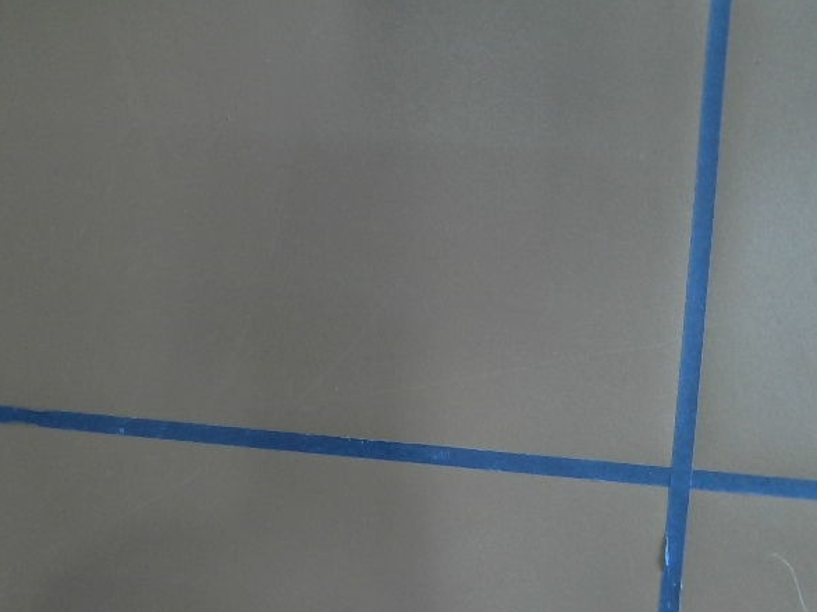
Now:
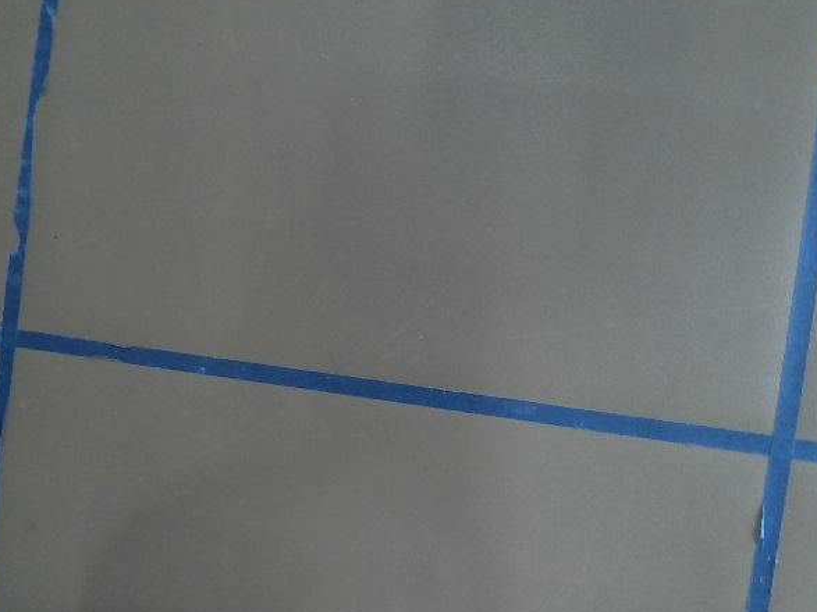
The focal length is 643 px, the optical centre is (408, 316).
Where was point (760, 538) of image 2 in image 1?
[665, 566]
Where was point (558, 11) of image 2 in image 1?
[454, 73]
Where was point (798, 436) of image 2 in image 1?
[694, 466]
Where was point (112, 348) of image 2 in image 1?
[28, 413]
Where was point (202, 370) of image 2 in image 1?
[121, 431]
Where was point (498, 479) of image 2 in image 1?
[418, 523]
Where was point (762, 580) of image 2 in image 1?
[669, 605]
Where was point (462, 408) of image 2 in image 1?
[380, 456]
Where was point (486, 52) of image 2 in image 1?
[387, 112]
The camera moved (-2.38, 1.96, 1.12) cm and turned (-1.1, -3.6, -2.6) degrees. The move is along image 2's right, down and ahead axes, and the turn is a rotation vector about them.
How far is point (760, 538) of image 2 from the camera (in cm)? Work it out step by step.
In image 1: (665, 566)
Lens distortion: small
Corrected for the turn = (665, 566) rotated by (1.1, 3.6, 2.6) degrees = (699, 571)
Parallax in x = 699 - 760 = -61 px
Pixels from centre = 699 - 408 = 291 px
Depth = (focal length * move right - pixels from centre * move ahead) / parallax = (643 * (-2.38) - 291 * 1.12) / (-61) = (-1530.34 - 325.92) / (-61) = -1856.26 / (-61) = 30.4 cm
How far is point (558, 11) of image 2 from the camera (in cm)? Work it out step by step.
In image 1: (454, 73)
Lens distortion: small
Corrected for the turn = (454, 73) rotated by (1.1, 3.6, 2.6) degrees = (507, 60)
Parallax in x = 507 - 558 = -51 px
Pixels from centre = 507 - 408 = 99 px
Depth = (focal length * move right - pixels from centre * move ahead) / parallax = (643 * (-2.38) - 99 * 1.12) / (-51) = (-1530.34 - 110.88) / (-51) = -1641.22 / (-51) = 32.2 cm
